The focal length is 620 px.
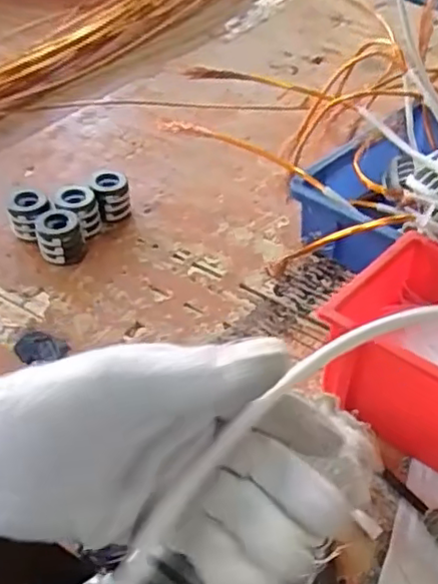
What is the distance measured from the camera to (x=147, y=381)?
233 mm

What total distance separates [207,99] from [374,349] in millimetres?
652

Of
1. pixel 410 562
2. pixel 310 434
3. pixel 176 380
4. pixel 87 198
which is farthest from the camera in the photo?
pixel 87 198

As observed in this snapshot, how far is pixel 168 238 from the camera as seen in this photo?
31.31 inches

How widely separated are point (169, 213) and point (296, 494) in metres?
0.618

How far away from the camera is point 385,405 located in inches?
20.45

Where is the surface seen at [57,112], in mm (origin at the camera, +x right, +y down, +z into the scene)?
(-227, -243, 994)

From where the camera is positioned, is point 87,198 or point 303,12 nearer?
point 87,198

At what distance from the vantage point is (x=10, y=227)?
0.801 metres

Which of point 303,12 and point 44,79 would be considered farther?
point 303,12

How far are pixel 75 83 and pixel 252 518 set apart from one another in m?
0.992

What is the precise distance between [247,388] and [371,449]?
0.278 meters

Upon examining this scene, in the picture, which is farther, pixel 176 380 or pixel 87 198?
pixel 87 198

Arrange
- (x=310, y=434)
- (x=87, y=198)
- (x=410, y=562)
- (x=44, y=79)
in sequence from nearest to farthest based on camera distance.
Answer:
(x=310, y=434) < (x=410, y=562) < (x=87, y=198) < (x=44, y=79)

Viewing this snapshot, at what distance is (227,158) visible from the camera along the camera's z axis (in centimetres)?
93.0

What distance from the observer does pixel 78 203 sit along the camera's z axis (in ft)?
2.524

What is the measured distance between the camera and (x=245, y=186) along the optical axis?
88.7 cm

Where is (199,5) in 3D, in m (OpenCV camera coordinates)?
(-0.029, -0.528, 1.354)

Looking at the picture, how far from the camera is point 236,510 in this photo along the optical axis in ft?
0.880

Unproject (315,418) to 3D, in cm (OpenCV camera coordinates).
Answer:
(4.8, 6.4, 30.1)

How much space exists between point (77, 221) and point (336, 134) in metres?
0.417

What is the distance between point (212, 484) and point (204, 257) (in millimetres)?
505

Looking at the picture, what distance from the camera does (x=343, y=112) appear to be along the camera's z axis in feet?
3.092
